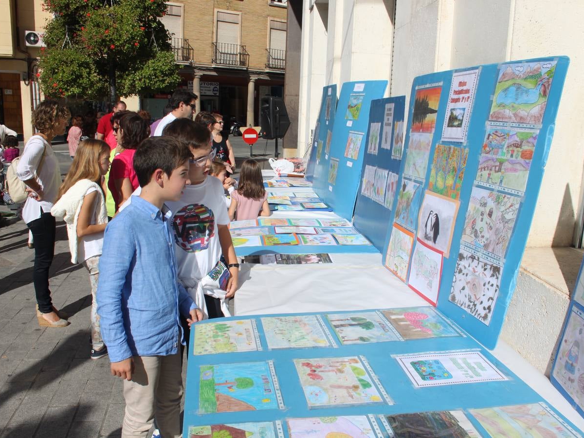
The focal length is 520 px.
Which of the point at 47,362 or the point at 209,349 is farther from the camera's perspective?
the point at 47,362

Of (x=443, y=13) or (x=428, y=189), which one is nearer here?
(x=428, y=189)

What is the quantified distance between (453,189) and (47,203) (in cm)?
316

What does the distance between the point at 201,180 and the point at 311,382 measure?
1140mm

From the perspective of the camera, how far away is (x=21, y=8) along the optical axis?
23.3 m

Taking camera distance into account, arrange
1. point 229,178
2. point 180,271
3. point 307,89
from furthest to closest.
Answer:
point 307,89 → point 229,178 → point 180,271

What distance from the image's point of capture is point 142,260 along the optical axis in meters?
2.03

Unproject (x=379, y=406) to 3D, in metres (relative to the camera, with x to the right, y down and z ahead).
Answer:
(0.28, 0.60, 1.66)

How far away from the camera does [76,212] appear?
352 centimetres

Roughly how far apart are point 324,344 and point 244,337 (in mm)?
327

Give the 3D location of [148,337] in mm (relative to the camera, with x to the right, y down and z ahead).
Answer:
(-588, 487, 2106)

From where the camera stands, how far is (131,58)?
16204 millimetres

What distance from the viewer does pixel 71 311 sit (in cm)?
457

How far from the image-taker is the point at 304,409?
5.39 ft

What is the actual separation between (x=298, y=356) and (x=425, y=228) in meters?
1.02

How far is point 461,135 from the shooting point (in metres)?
2.39

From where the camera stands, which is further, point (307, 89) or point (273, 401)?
point (307, 89)

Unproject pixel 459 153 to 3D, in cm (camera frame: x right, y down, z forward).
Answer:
(77, -30, 238)

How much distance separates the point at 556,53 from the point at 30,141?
3.70m

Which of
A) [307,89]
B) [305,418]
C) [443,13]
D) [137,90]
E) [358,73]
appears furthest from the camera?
[137,90]

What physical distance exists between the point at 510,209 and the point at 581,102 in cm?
98

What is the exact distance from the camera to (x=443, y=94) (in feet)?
8.60

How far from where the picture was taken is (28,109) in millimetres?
24339
